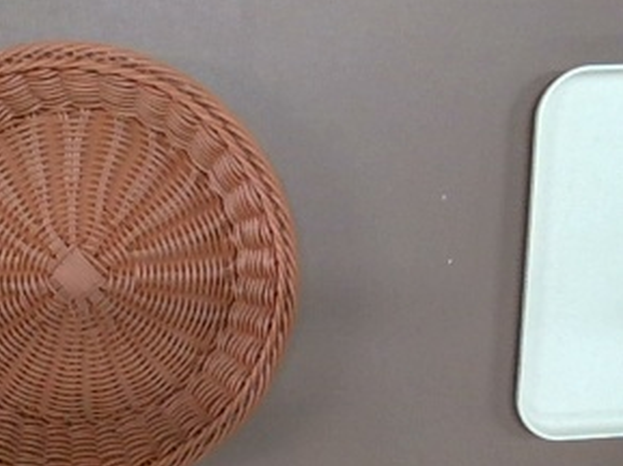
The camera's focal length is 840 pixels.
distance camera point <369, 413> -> 62.4 cm
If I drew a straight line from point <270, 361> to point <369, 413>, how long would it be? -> 11.9 cm
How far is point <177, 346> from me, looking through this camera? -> 57.6 cm
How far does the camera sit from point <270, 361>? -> 54.3 cm
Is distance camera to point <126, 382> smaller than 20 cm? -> no
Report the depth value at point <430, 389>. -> 63.0 cm
